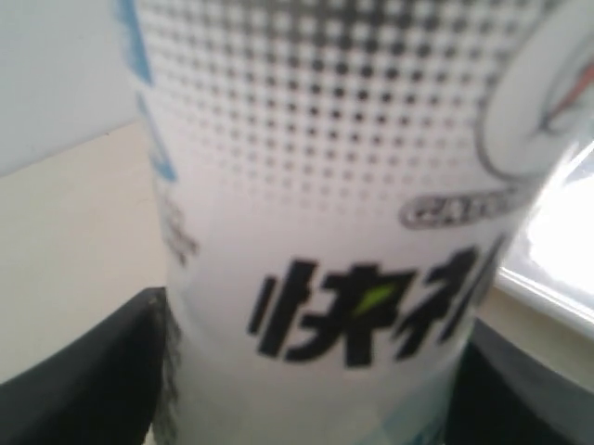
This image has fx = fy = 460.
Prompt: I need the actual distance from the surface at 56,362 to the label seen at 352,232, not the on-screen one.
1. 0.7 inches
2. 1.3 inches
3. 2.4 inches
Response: 3. 2.4 inches

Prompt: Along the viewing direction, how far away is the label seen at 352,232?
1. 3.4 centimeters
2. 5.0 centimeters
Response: 2. 5.0 centimeters

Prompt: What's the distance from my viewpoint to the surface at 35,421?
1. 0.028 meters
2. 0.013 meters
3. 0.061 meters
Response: 3. 0.061 meters

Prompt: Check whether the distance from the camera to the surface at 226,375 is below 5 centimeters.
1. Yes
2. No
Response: 2. No

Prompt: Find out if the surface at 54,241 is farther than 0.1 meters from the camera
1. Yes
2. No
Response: 1. Yes

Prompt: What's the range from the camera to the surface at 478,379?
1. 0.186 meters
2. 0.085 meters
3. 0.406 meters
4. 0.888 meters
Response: 2. 0.085 meters

